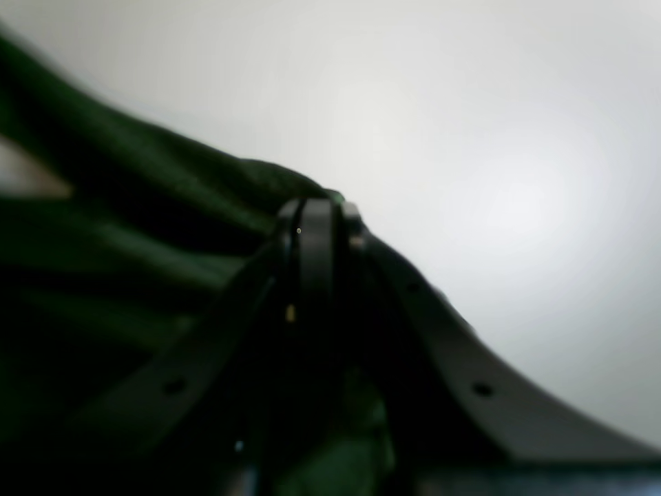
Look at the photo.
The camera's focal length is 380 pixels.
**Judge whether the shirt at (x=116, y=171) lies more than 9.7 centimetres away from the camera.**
yes

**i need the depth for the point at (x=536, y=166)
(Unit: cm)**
25.7 centimetres

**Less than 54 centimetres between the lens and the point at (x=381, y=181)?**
yes

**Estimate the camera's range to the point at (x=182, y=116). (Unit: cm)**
25.2 centimetres

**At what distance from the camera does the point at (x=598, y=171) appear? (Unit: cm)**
25.7 centimetres

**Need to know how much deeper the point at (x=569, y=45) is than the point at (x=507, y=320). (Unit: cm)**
7.0 centimetres

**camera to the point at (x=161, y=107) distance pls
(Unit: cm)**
25.4 centimetres

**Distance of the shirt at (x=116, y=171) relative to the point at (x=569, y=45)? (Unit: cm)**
33.5 centimetres

